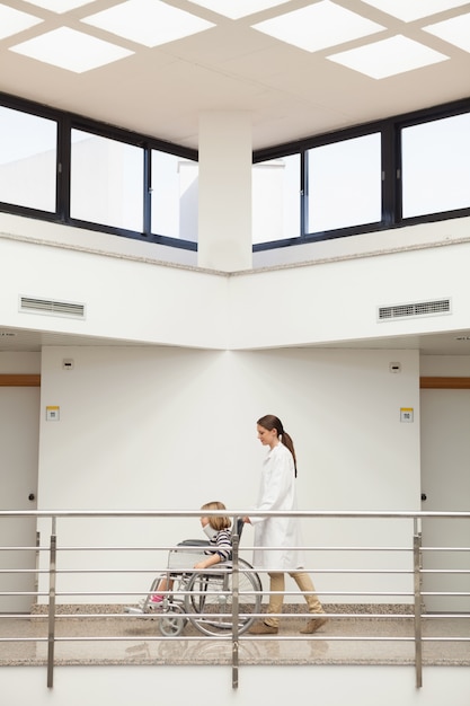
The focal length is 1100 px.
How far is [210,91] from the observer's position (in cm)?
985

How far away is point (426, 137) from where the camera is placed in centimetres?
1044

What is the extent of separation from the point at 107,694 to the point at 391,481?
3.71 metres

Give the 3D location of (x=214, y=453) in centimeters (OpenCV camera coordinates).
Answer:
(-17, 87, 945)

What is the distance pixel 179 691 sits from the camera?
21.7ft

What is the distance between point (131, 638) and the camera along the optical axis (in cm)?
644

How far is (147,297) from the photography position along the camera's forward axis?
8.98 meters

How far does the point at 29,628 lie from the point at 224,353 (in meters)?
2.79

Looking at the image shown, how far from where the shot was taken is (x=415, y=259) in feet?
27.8

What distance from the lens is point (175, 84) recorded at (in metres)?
9.70

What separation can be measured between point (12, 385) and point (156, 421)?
1.45m

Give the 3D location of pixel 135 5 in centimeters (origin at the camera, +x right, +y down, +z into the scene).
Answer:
(-74, -259, 820)

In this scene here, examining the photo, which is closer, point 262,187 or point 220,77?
point 220,77

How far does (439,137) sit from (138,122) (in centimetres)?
291

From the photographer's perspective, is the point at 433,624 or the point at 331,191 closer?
the point at 433,624

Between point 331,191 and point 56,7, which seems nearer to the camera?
point 56,7

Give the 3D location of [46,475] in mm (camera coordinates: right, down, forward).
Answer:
(-1607, 1044, 9398)

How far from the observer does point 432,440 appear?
10.1m

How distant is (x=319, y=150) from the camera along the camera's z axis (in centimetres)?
1118

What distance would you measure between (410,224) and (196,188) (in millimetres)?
2288

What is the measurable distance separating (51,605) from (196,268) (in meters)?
3.71
